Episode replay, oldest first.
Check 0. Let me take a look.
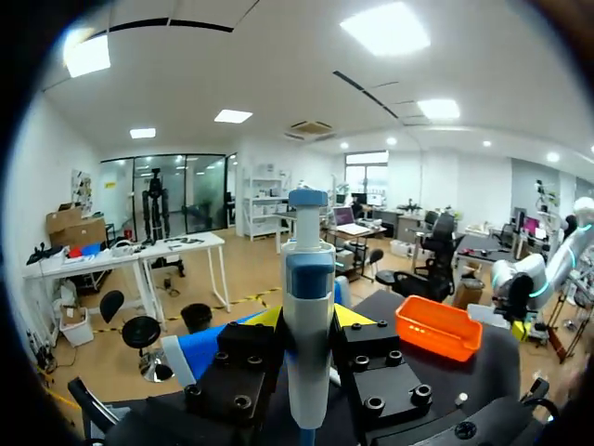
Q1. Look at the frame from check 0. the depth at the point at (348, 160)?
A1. 6.13 m.

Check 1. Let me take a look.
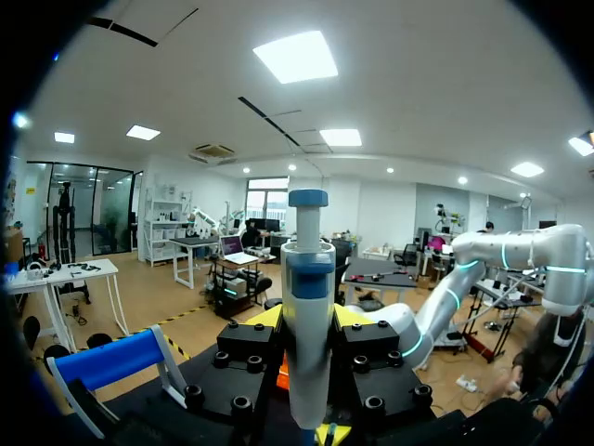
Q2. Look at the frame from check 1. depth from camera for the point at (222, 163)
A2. 4.42 m.

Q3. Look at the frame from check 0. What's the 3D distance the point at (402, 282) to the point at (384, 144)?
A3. 4.34 m.

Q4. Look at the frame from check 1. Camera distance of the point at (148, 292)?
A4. 2.20 m.

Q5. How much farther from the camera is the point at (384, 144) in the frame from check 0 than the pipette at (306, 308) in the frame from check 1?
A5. 4.40 m.

